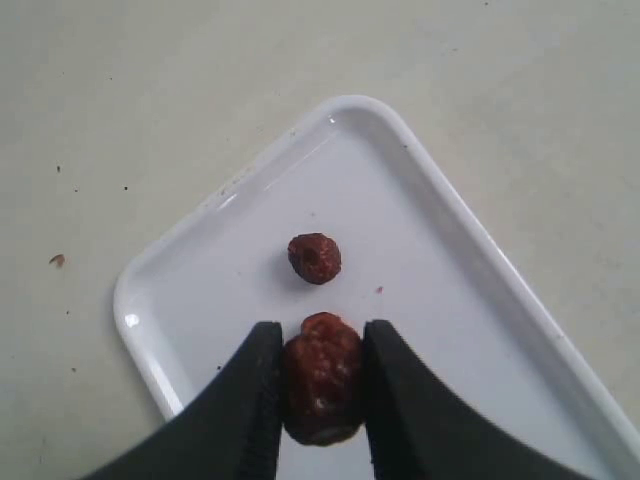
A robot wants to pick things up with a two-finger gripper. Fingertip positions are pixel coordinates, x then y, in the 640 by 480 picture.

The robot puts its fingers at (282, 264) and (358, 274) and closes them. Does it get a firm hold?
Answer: Yes

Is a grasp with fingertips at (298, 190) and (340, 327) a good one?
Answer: Yes

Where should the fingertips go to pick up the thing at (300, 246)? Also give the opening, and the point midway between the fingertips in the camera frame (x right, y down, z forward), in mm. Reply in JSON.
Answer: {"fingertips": [[311, 211], [328, 304]], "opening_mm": 48, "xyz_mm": [1, 19, 248]}

